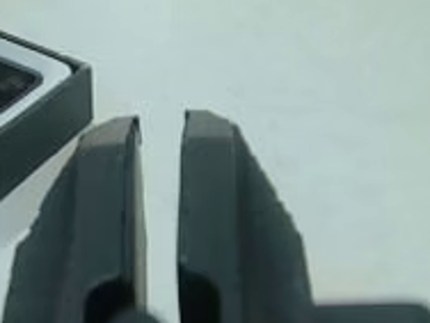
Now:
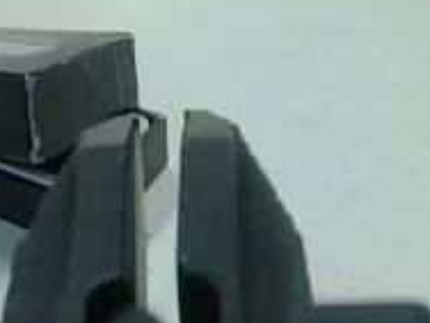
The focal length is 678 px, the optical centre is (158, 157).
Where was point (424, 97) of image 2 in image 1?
[381, 76]
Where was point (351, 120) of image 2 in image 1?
[301, 91]
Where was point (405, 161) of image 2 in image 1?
[352, 135]
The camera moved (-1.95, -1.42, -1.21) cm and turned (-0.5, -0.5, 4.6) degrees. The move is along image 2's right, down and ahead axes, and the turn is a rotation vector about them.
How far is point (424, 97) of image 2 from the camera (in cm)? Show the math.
In image 1: (381, 76)
Lens distortion: small
With the camera's turn undone = (381, 76) rotated by (0.5, 0.5, -4.6) degrees = (380, 52)
Disparity in y = 52 - 97 = -45 px
Pixels from centre = 52 - 157 = -105 px
Depth = (focal length * move down - pixels from centre * move ahead) / disparity = (678 * (-1.42) - (-105) * (-1.21)) / (-45) = (-962.76 - 127.05) / (-45) = -1089.81 / (-45) = 24.2 cm
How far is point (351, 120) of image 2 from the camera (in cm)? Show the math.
In image 1: (301, 91)
Lens distortion: small
With the camera's turn undone = (301, 91) rotated by (0.5, 0.5, -4.6) degrees = (301, 73)
Disparity in x = 301 - 351 = -50 px
Pixels from centre = 301 - 158 = 143 px
Depth = (focal length * move right - pixels from centre * move ahead) / disparity = (678 * (-1.95) - 143 * (-1.21)) / (-50) = (-1322.1 - (-173.03)) / (-50) = -1149.07 / (-50) = 23.0 cm
